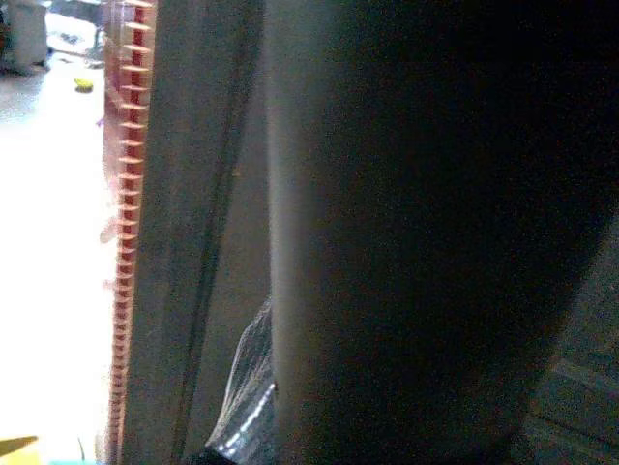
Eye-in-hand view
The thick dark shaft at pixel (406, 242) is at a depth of 66 mm.
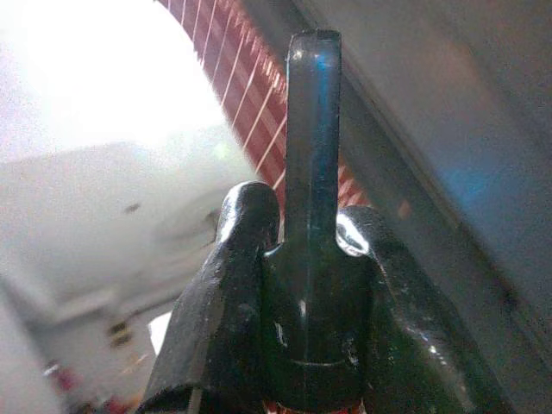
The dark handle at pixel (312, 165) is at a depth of 66 mm.
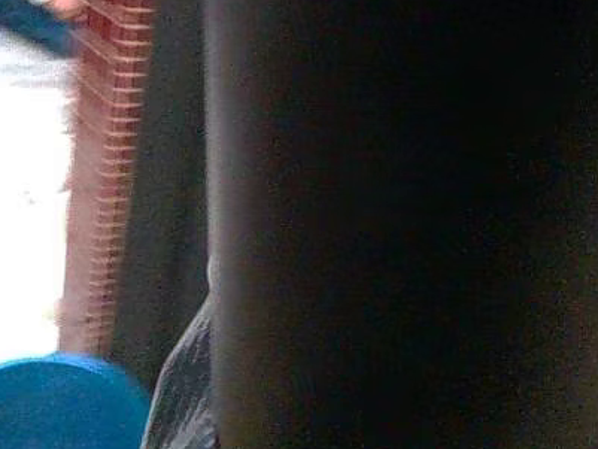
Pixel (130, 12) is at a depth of 654 mm.
